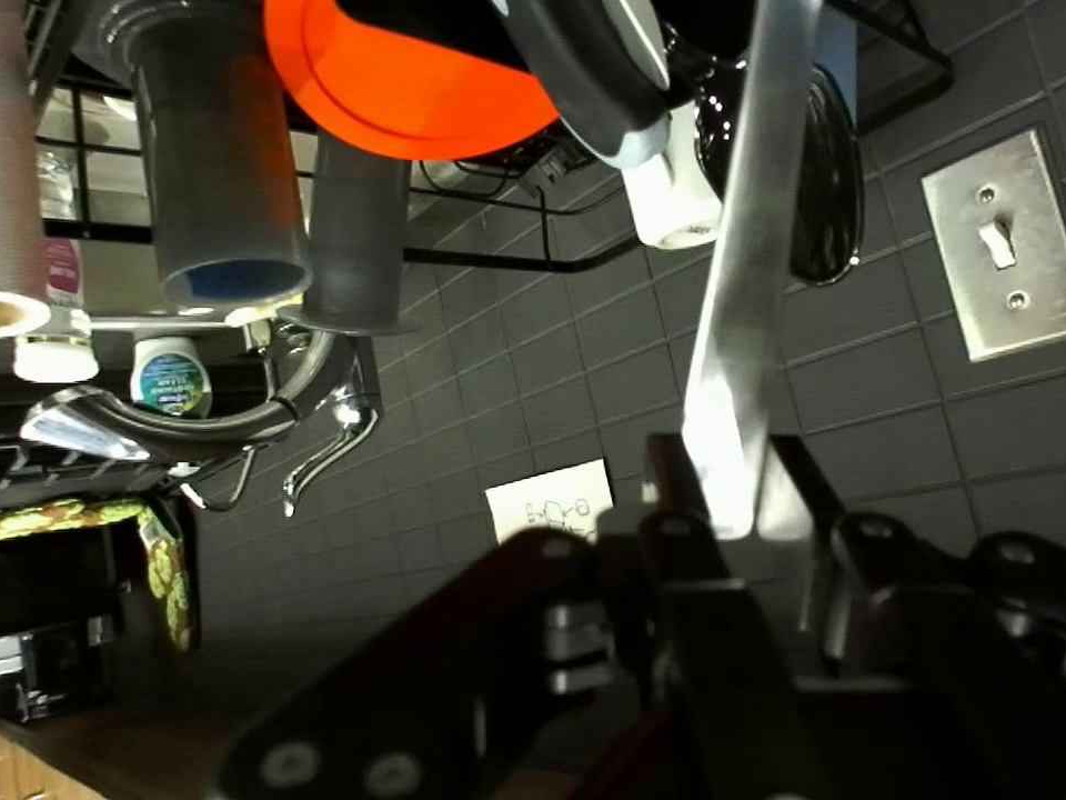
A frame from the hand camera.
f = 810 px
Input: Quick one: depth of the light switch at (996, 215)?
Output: 44.6 centimeters
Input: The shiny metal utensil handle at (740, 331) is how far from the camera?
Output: 15.6 centimeters
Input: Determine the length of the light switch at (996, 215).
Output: 11.1 centimeters
